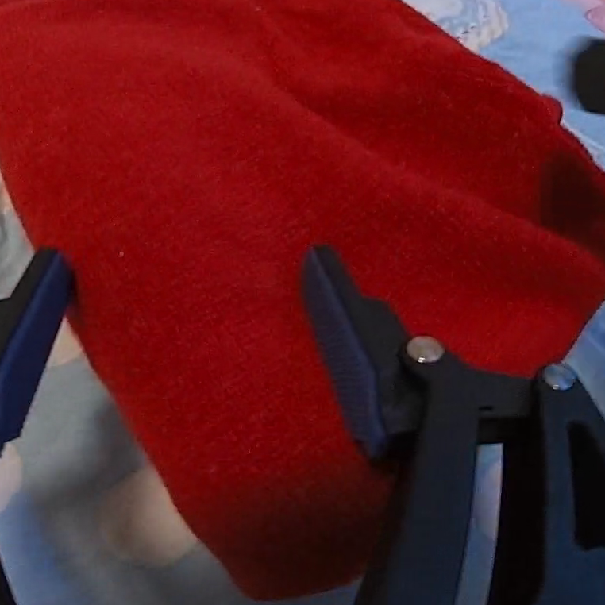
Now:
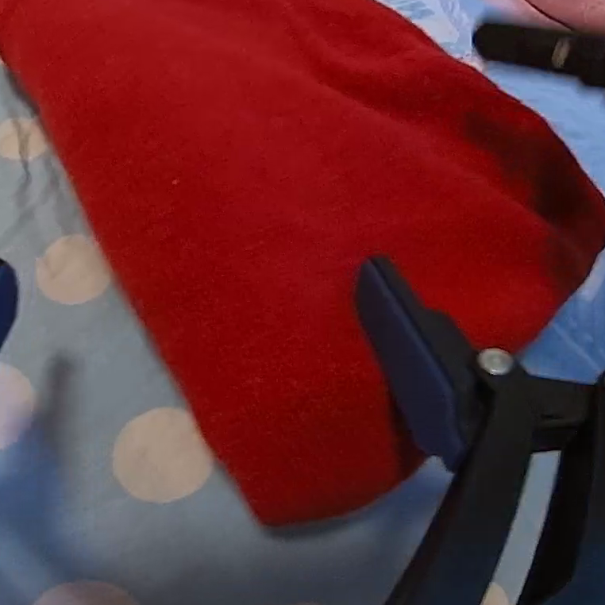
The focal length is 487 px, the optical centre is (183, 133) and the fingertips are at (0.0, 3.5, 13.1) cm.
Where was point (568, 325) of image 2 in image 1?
[599, 329]
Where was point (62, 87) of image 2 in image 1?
[19, 141]
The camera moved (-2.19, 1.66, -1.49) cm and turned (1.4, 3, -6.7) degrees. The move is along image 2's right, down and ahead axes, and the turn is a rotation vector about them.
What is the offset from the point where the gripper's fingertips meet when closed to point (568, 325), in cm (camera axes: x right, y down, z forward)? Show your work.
Same point in image 1: (599, 329)
Lens distortion: too large to triangulate
Estimated depth ≈ 15.6 cm
Right of the camera ≈ 17.4 cm
Down from the camera ≈ 8.7 cm
From the fingertips = (right, down, depth) - fingertips = (17.4, 8.7, 15.6) - (0.0, 3.5, 13.1) = (17.4, 5.2, 2.5) cm
Would the fingertips close on that exact spot? no
